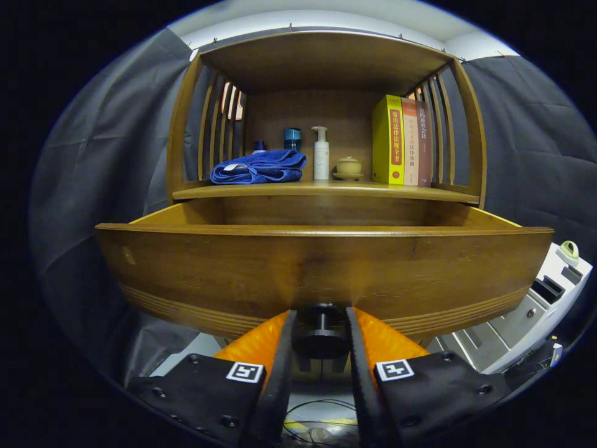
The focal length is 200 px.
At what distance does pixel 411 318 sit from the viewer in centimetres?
13.6

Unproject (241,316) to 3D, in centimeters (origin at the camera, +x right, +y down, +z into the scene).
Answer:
(-5.1, 8.9, 15.4)

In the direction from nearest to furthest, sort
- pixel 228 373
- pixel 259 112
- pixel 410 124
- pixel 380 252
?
pixel 228 373 → pixel 380 252 → pixel 410 124 → pixel 259 112

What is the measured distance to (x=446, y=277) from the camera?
0.401ft

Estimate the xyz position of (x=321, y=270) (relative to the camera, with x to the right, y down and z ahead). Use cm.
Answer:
(1.5, 3.6, 13.1)

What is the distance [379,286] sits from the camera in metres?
0.130

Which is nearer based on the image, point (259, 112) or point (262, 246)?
point (262, 246)

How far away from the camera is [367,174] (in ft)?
2.376

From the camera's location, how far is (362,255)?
4.91 inches

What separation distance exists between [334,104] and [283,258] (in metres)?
0.772

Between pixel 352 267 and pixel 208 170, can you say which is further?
pixel 208 170

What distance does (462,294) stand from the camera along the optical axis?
0.409 feet

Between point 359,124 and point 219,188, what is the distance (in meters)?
0.598

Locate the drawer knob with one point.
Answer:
(321, 332)

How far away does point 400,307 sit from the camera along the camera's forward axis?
5.28 inches

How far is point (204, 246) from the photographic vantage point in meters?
0.137

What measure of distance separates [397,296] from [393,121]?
539 millimetres

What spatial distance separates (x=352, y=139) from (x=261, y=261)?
28.31 inches
